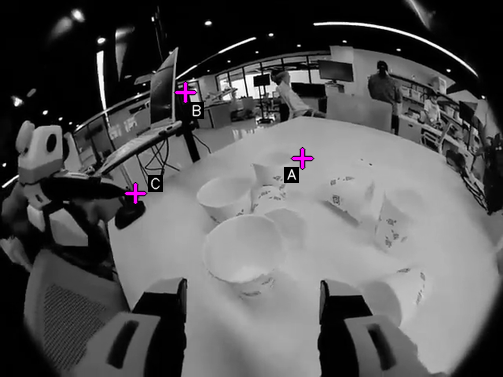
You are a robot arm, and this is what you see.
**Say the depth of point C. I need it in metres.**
about 1.45 metres

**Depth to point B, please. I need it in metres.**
about 4.74 metres

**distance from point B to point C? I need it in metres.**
about 5.28 metres

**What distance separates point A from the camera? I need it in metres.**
about 0.45 metres

